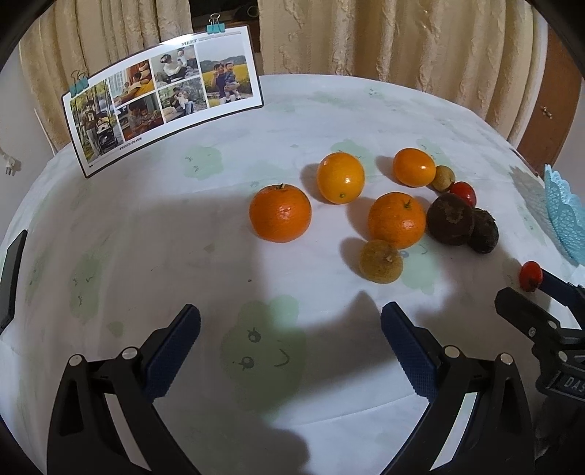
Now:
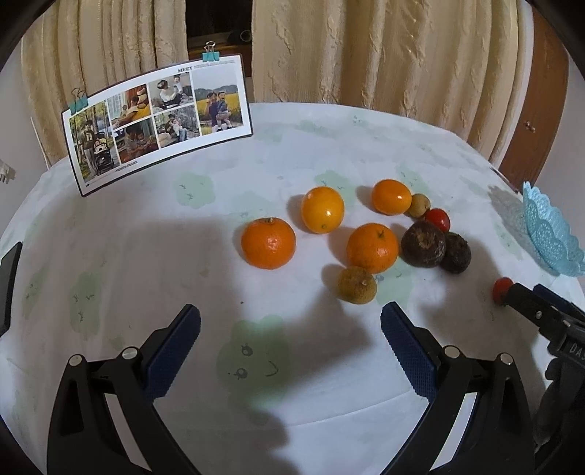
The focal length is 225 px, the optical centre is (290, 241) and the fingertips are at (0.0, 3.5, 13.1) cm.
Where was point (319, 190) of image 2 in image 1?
[336, 156]
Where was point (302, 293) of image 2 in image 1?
[318, 270]
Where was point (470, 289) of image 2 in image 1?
[497, 271]
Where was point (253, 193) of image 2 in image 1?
[264, 162]
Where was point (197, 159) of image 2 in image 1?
[204, 132]
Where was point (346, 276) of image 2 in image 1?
[369, 250]
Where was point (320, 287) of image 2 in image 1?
[339, 263]
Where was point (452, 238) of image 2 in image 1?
[479, 214]
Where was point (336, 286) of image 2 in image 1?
[357, 263]
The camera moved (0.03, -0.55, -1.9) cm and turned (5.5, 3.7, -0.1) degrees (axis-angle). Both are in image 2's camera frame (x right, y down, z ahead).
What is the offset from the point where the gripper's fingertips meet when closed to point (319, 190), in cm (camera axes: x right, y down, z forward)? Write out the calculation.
Match in image 1: (336, 156)
Lens distortion: small
With the camera's turn undone = (336, 156) rotated by (-5.5, -3.7, 0.1) degrees = (320, 181)
Disparity in y = 181 - 190 = -9 px, too small to triangulate
Depth: about 18.2 cm
Right of the camera = (x - centre x) * depth / focal length = (319 - 290) * 18.2 / 225 = 2.3 cm
Down from the camera = (y - centre y) * depth / focal length = (190 - 241) * 18.2 / 225 = -4.1 cm
Offset = (right, down, depth) - fingertips = (2.3, -4.1, 18.2) - (0.0, 3.5, 13.1) = (2.3, -7.6, 5.1) cm
Between the fingers? no
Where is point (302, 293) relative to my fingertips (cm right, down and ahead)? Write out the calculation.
Match in image 1: (318, 270)
Lens distortion: small
With the camera's turn undone = (318, 270) rotated by (-5.5, -3.7, 0.1) degrees = (304, 292)
Disparity in x = 304 - 302 = 2 px, too small to triangulate
Depth: about 15.4 cm
Right of the camera: about 0.9 cm
Down from the camera: about 3.7 cm
Offset = (right, down, depth) - fingertips = (0.9, 3.7, 15.4) - (0.0, 3.5, 13.1) = (0.9, 0.2, 2.3) cm
Between the fingers? no
